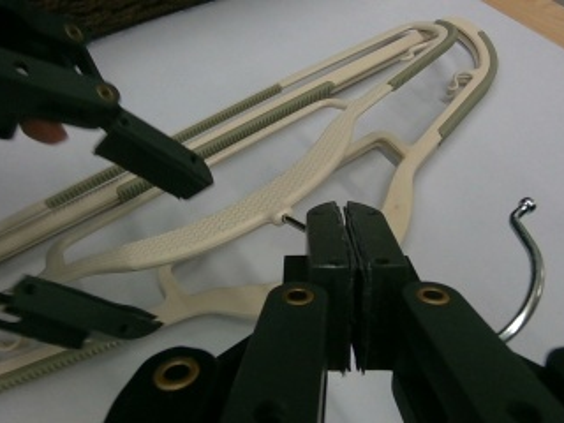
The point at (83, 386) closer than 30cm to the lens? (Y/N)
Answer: Y
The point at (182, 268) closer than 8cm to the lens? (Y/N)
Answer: N
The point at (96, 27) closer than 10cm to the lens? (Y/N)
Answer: N
